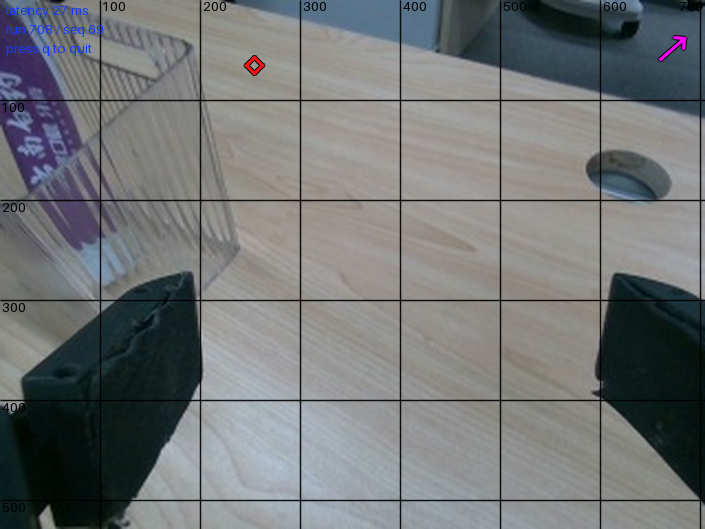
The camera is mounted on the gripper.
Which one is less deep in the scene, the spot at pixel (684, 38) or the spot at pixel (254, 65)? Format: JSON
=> {"value": "spot at pixel (254, 65)"}
